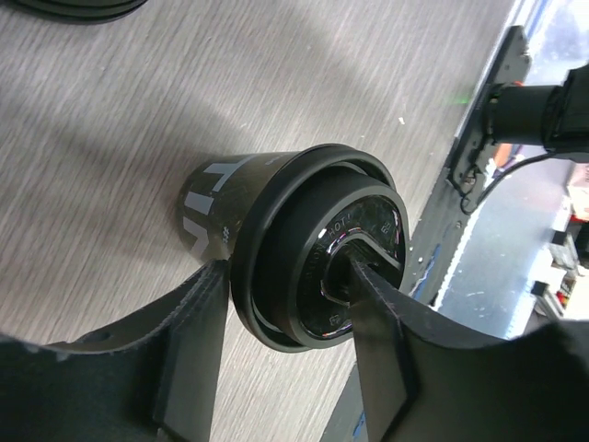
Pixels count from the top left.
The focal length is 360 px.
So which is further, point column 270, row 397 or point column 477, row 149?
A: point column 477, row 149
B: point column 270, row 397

A: point column 477, row 149

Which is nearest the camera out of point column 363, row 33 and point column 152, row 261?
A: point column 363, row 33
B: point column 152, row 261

B: point column 152, row 261

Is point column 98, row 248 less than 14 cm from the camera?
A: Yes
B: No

B: No

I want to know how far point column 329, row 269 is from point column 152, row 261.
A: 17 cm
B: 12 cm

B: 12 cm

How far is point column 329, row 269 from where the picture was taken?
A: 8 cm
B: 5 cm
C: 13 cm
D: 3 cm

C: 13 cm

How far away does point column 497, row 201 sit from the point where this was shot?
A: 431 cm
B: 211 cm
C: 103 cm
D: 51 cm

D: 51 cm

